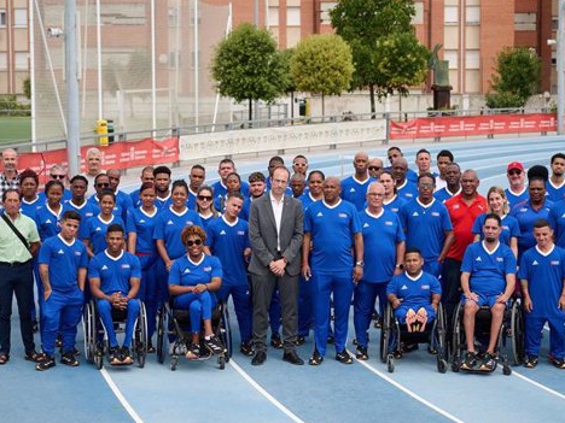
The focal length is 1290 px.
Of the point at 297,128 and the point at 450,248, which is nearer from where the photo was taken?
the point at 450,248

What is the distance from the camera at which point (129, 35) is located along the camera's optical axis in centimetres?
3675

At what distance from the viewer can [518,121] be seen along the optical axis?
2040 inches

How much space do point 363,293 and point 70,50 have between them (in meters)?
13.1

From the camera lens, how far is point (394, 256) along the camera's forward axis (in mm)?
13304

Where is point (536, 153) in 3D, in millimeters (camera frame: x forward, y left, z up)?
(42927, -8463, 1932)

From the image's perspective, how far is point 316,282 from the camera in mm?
13164

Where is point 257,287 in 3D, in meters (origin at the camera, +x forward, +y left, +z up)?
(13.18, 0.25, -0.77)

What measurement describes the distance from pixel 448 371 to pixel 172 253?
10.3 ft

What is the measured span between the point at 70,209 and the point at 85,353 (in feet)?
6.02

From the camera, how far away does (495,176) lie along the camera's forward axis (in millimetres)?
35911

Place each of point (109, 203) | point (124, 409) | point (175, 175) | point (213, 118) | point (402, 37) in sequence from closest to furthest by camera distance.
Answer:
point (124, 409)
point (109, 203)
point (175, 175)
point (213, 118)
point (402, 37)

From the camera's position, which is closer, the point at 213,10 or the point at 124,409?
the point at 124,409

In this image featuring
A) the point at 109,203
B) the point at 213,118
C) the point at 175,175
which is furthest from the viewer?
the point at 213,118

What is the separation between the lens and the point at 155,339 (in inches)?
577

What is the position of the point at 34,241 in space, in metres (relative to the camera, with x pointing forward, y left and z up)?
(13.11, 2.50, -0.30)

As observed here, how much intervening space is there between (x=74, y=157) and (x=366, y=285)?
12838 millimetres

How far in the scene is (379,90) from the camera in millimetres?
67072

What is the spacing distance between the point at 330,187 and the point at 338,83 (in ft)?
142

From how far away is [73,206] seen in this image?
14507 mm

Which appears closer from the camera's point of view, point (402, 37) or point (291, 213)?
point (291, 213)

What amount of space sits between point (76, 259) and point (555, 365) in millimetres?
4899

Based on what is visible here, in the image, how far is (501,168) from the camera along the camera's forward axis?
38.2 metres
